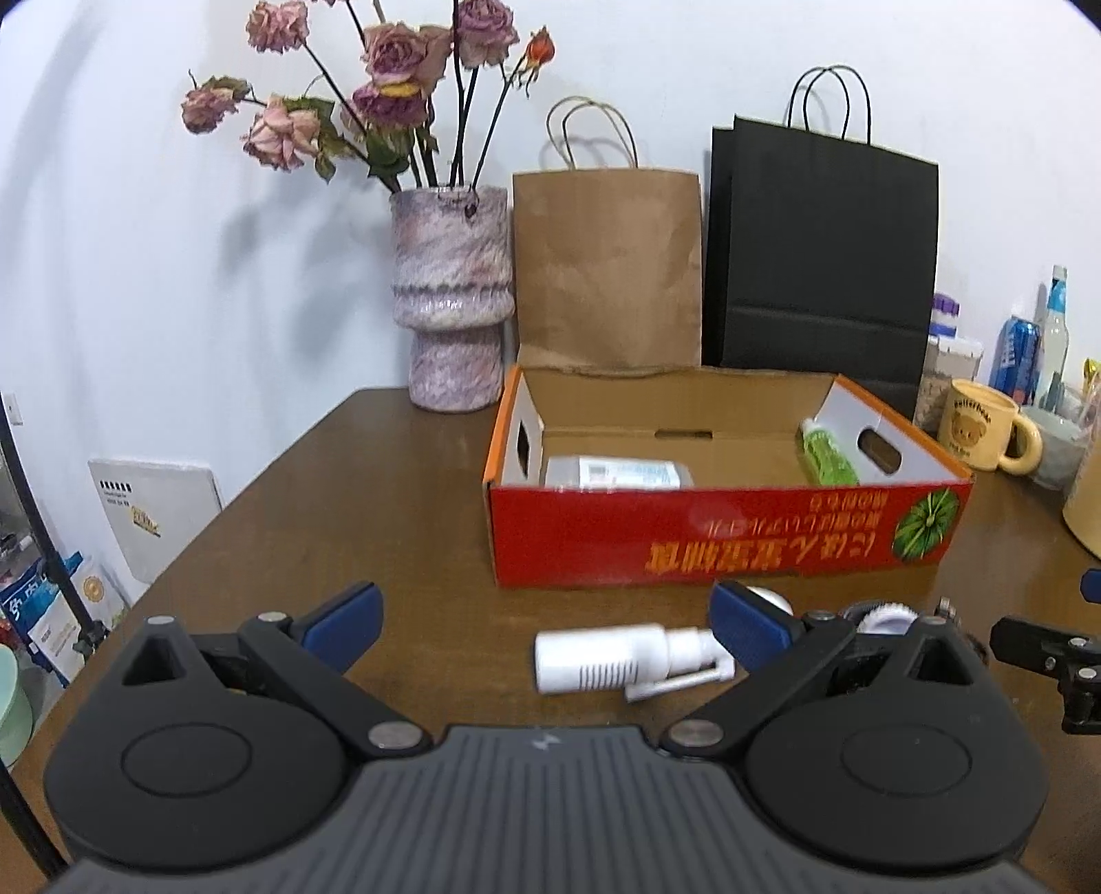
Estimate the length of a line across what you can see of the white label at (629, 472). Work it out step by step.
Physical span ~ 5.6 cm
Edges: (579, 472), (677, 473)
Apparent span = sqrt((677 - 579)**2 + (473 - 472)**2) = 98 px
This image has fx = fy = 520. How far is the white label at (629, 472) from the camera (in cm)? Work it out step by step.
Depth = focal length * physical span / apparent span = 520 * 5.6 / 98 = 29.7 cm
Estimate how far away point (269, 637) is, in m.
0.082
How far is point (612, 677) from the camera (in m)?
0.215
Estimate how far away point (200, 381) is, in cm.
69.2
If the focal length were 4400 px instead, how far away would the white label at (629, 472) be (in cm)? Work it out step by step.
Depth = focal length * physical span / apparent span = 4400 * 5.6 / 98 = 251.4 cm
